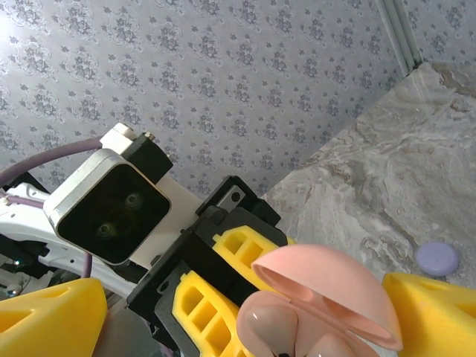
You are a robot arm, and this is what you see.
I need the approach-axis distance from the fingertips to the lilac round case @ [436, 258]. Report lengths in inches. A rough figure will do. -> 9 inches.
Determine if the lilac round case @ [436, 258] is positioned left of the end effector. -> No.
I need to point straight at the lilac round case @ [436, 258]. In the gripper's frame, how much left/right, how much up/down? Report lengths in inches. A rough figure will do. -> Right: 10 inches; down: 8 inches.
